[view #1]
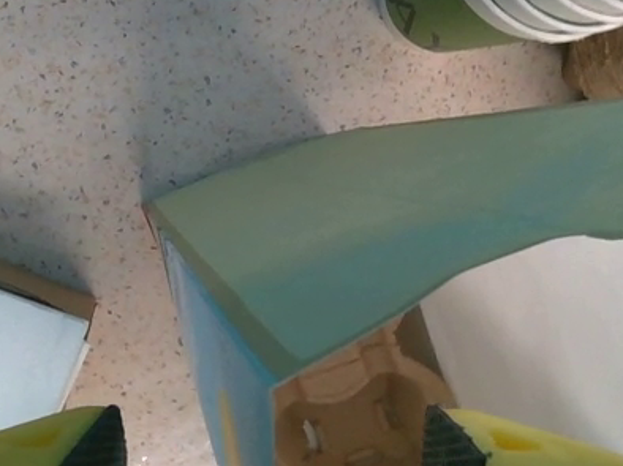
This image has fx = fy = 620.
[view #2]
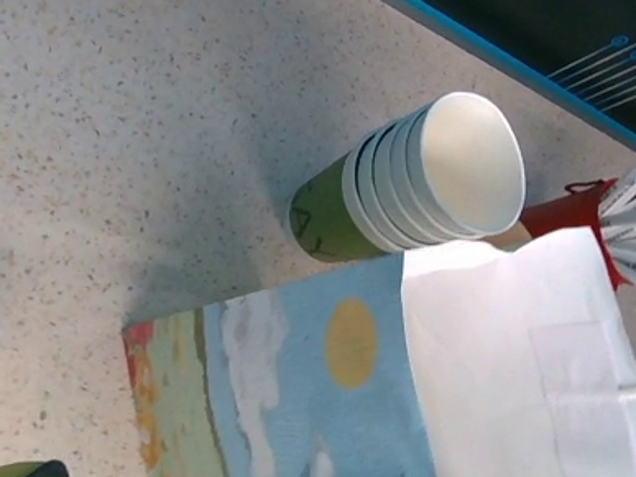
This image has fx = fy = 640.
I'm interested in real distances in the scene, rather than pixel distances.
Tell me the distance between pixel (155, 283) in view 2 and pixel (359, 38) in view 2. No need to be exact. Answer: 0.30 m.
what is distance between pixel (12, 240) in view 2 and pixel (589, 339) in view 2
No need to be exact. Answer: 0.32 m.
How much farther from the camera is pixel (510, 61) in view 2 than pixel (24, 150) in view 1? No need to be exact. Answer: 0.42 m.
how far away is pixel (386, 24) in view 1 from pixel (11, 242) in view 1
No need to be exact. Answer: 0.23 m.
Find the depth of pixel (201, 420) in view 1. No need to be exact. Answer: 0.34 m.
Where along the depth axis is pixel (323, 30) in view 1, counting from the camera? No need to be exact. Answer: 0.34 m.
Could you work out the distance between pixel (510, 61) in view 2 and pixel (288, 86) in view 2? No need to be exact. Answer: 0.32 m.
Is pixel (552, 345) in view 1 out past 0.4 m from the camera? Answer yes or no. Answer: No.
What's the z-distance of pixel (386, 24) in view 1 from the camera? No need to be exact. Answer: 0.34 m.
